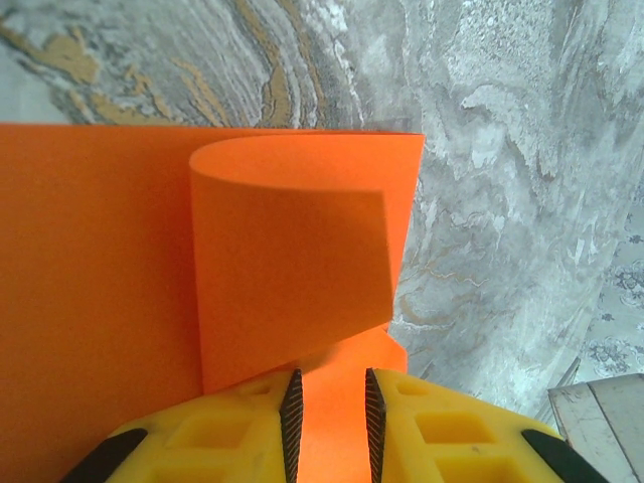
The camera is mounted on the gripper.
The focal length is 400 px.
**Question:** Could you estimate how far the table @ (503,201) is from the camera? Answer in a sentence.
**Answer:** The camera is 0.161 m from the table @ (503,201).

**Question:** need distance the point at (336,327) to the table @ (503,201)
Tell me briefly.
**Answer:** ~0.107 m

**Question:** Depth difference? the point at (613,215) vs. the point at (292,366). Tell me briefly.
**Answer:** Close to 0.304 m.

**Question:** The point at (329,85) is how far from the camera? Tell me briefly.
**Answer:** Around 0.076 m.

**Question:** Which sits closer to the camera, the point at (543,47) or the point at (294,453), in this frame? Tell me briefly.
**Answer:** Closer: the point at (294,453)

